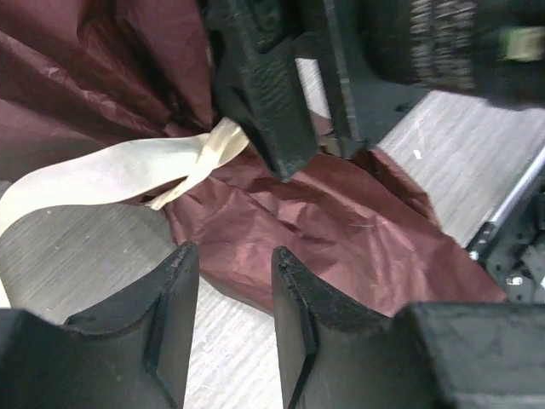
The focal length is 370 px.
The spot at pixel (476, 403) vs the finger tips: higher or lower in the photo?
Lower.
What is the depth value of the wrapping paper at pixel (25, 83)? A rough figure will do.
Roughly 0.16 m.
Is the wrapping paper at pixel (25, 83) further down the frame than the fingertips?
No.
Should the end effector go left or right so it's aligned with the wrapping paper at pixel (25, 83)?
Left.
